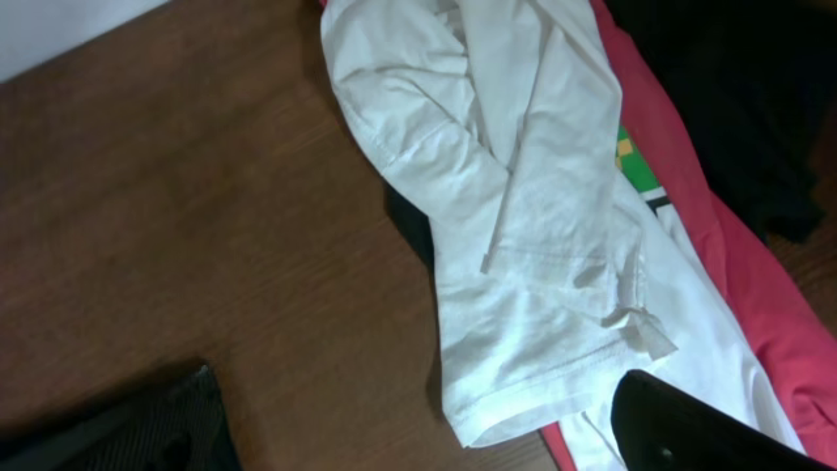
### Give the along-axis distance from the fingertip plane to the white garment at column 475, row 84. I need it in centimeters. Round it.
about 21cm

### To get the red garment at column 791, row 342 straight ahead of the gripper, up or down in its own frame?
down

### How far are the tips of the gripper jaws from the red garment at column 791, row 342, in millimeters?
about 293mm

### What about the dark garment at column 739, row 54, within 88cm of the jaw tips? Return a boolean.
true

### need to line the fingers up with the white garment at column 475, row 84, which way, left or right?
right

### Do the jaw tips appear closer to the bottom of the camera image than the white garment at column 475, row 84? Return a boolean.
true

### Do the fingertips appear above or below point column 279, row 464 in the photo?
above

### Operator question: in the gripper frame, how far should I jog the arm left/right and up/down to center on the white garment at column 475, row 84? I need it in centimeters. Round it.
right by 4cm; up by 5cm

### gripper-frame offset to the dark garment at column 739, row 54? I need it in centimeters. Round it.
right by 23cm; up by 6cm; forward by 26cm

